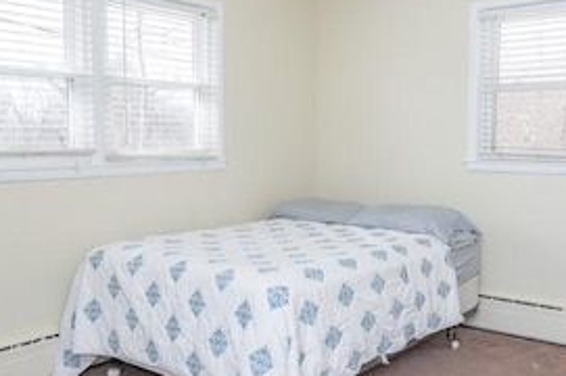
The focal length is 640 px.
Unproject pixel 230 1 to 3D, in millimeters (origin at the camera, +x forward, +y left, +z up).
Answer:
(4295, 338, 1246)

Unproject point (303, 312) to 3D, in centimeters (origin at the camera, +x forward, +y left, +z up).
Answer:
(262, -9, -51)

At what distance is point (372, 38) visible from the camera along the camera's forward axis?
15.2 feet

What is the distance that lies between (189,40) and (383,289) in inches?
81.1

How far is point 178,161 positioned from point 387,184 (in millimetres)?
1523

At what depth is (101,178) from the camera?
3.65 m

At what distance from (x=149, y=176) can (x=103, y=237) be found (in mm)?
457

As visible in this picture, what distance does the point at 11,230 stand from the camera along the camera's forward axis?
3292 millimetres

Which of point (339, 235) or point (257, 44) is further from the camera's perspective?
point (257, 44)

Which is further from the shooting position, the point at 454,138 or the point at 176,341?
the point at 454,138

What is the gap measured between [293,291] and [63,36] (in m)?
1.93

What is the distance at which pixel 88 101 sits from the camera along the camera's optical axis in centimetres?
358

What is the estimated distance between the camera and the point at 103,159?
367 centimetres

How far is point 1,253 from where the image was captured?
3259 millimetres

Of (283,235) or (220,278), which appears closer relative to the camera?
(220,278)

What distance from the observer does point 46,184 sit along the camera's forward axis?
11.2ft

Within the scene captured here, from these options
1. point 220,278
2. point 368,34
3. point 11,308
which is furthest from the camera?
point 368,34

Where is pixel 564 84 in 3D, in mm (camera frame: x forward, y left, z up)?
(3753, -1706, 625)

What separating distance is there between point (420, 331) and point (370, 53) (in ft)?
7.07

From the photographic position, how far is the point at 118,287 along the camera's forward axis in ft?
10.5

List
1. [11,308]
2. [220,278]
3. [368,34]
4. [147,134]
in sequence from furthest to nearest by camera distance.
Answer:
[368,34], [147,134], [11,308], [220,278]

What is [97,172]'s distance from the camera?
3.63m

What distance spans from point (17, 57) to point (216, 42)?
131 cm
